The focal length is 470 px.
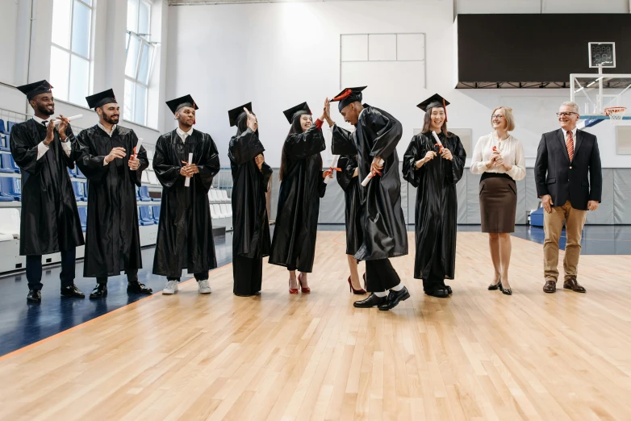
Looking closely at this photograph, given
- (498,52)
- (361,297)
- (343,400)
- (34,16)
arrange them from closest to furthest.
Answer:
(343,400) → (361,297) → (34,16) → (498,52)

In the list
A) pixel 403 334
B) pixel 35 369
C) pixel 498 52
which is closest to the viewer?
pixel 35 369

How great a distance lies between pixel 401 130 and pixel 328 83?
1251cm

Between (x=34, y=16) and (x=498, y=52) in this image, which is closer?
(x=34, y=16)

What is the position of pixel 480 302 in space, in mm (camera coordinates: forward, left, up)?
(3742, -1306, -725)

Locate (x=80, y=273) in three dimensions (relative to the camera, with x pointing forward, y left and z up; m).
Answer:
(5.11, 2.54, -0.68)

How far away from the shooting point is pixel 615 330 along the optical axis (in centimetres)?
289

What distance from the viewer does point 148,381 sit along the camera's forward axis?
2.04 metres

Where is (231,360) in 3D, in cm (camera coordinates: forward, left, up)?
(231, 41, -74)

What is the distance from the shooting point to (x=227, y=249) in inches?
307

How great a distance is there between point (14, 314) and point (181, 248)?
1238mm

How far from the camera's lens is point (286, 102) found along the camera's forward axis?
50.4 ft

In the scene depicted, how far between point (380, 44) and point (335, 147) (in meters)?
12.5

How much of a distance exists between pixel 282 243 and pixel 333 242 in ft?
17.7

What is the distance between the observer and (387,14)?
49.3 feet

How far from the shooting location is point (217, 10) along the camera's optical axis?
15570 mm

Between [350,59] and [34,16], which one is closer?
[34,16]

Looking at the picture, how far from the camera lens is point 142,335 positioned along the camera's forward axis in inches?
109

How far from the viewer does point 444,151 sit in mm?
3830

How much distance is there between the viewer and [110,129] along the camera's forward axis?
4117 mm

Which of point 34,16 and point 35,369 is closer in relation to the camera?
point 35,369

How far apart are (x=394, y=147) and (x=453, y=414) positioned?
6.30 ft

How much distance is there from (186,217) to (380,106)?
39.2 feet
